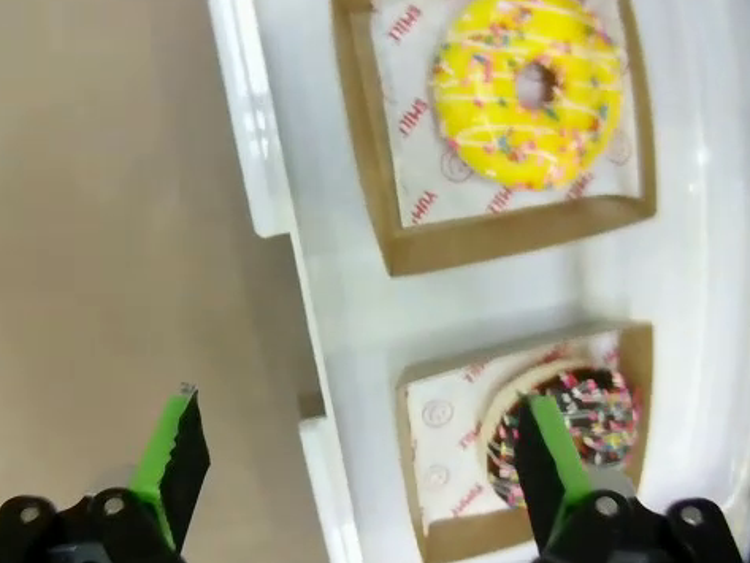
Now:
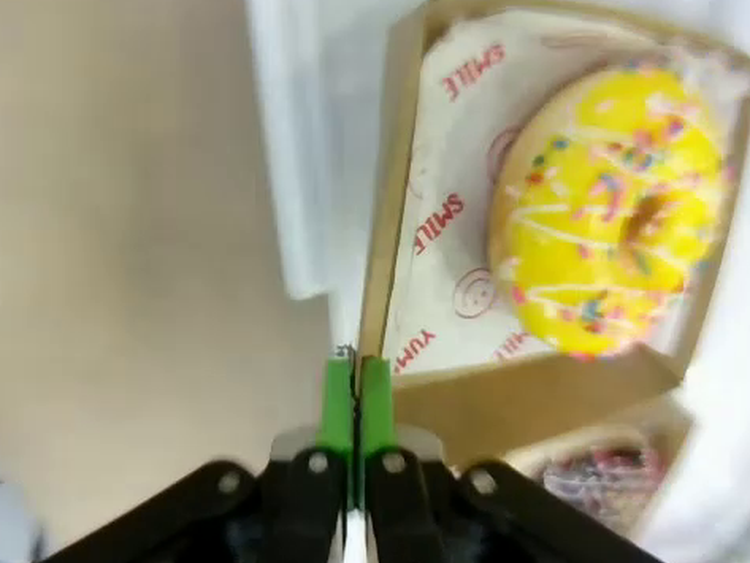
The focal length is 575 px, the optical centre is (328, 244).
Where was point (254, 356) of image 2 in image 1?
[219, 357]
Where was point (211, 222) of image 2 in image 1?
[169, 220]
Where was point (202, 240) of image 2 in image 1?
[162, 239]
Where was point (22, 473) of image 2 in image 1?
hidden
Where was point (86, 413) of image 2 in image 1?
[65, 457]
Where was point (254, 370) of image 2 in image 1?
[221, 374]
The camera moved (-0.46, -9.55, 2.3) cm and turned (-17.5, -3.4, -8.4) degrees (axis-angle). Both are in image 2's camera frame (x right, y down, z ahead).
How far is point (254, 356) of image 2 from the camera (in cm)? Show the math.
Same point in image 1: (219, 357)
Lens distortion: small
Corrected for the turn = (219, 357) rotated by (17.5, 3.4, 8.4) degrees = (253, 166)
Shift in y = 166 - 356 = -190 px
Pixels from centre = 166 - 244 = -78 px
Depth = (focal length * move down - pixels from centre * move ahead) / shift = (575 * (-9.55) - (-78) * 2.3) / (-190) = (-5491.25 - (-179.4)) / (-190) = -5311.85 / (-190) = 28.0 cm
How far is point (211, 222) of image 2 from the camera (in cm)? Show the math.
Same point in image 1: (169, 220)
Lens distortion: small
Corrected for the turn = (169, 220) rotated by (17.5, 3.4, 8.4) degrees = (215, 16)
Shift in y = 16 - 222 = -206 px
Pixels from centre = 16 - 244 = -228 px
Depth = (focal length * move down - pixels from centre * move ahead) / shift = (575 * (-9.55) - (-228) * 2.3) / (-206) = (-5491.25 - (-524.4)) / (-206) = -4966.85 / (-206) = 24.1 cm
